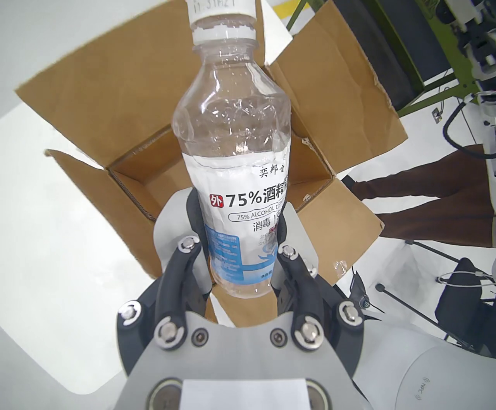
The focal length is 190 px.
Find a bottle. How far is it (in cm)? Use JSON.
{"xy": [231, 125], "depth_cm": 8.3}
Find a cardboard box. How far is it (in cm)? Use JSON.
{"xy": [112, 96], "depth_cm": 20.1}
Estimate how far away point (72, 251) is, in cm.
37.7
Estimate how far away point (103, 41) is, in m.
0.165
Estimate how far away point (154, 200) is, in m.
0.396
